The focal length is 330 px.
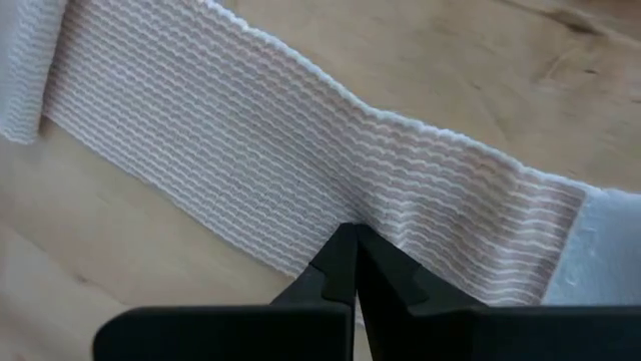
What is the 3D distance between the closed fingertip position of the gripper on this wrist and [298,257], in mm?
26

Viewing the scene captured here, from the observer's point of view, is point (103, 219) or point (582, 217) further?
point (103, 219)

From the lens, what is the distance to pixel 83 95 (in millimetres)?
129

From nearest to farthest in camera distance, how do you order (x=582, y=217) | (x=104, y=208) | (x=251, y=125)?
(x=582, y=217)
(x=251, y=125)
(x=104, y=208)

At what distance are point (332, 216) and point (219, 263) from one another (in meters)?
0.055

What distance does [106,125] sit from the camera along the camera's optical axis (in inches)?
5.11

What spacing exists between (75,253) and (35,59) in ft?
0.291

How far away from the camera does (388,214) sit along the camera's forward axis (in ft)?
0.346

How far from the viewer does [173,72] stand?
116mm

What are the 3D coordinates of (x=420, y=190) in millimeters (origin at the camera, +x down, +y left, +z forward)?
(3, -29, 101)

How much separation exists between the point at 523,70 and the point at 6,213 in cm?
23.2

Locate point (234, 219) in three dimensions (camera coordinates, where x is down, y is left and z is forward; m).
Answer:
(0.014, 0.035, 0.125)

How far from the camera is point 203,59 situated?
111 millimetres

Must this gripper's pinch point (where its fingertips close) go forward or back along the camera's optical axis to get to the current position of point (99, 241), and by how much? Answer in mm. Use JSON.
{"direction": "forward", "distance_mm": 41}

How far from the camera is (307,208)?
0.381 ft

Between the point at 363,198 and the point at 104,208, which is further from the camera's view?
the point at 104,208

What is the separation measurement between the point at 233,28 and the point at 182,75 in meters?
0.026

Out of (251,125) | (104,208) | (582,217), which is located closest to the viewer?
(582,217)

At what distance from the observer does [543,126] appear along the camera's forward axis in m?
0.090

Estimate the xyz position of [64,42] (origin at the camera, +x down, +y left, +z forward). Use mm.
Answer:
(-54, 101, 124)

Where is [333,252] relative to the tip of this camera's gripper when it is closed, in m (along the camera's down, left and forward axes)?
(-0.001, 0.009, -0.026)

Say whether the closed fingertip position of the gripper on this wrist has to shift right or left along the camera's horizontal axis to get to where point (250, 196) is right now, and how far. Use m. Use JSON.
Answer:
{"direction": "left", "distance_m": 0.038}

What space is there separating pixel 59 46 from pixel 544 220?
0.596 feet

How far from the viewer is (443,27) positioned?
9.0cm

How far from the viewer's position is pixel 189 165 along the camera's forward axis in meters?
0.125

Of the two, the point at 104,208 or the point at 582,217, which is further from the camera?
the point at 104,208

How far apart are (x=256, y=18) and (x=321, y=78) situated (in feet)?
0.095
